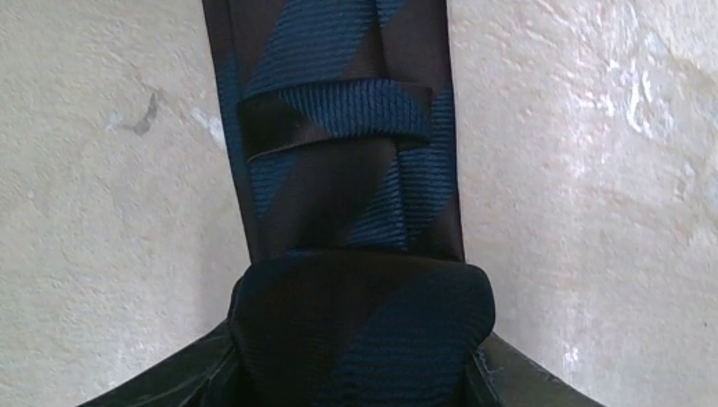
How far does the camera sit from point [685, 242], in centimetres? 15.5
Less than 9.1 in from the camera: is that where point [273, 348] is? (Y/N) Y
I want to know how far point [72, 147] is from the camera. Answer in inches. 6.1
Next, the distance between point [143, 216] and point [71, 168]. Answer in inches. 0.9
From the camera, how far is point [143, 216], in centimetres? 15.7
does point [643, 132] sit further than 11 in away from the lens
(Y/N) N
